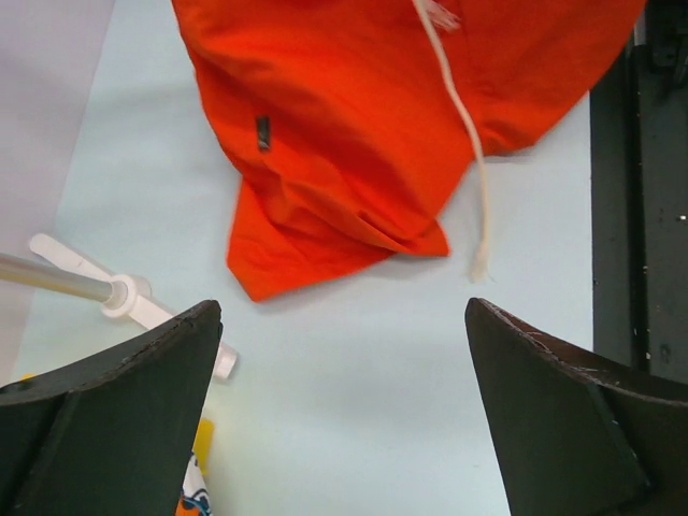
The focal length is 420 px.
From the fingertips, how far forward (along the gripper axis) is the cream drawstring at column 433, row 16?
32.9 cm.
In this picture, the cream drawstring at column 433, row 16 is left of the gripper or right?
Right.
